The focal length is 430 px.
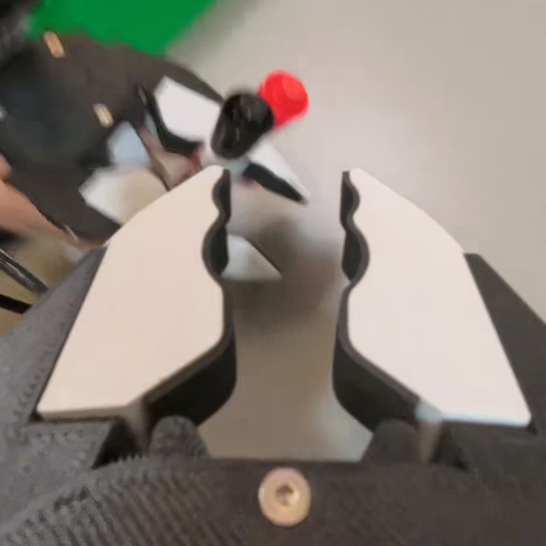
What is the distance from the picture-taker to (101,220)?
0.188 m

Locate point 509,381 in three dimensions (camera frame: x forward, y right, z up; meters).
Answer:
(0.071, 0.038, -0.016)

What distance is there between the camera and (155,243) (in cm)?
9.7

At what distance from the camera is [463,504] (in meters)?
0.055

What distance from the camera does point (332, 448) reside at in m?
0.201

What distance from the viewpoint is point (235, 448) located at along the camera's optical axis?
225 mm

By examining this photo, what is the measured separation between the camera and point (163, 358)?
75mm

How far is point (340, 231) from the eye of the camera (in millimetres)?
241

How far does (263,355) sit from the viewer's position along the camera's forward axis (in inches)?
9.34

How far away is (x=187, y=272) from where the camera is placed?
9.0cm
